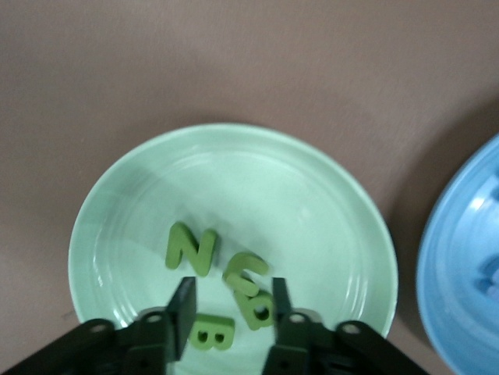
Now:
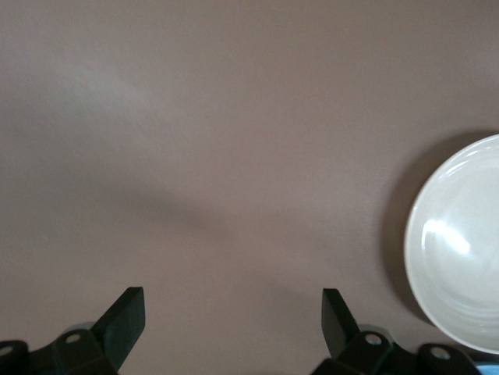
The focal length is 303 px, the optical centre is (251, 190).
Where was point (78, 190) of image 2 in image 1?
out of view
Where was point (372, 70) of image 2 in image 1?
out of view
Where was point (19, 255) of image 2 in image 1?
out of view
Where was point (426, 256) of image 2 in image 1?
out of view
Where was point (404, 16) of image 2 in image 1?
out of view
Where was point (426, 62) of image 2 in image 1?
out of view
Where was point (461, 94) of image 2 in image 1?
out of view
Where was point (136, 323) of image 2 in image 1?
on the gripper
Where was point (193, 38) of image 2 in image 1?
out of view
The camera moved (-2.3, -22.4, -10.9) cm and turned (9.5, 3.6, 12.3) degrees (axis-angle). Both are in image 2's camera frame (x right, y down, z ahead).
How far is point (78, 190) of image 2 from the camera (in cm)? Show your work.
Match in image 1: out of view, so can't triangulate
Depth by eye ≈ 27.8 cm
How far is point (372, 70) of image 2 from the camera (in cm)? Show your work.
Match in image 1: out of view, so can't triangulate
Depth by eye ≈ 27.5 cm
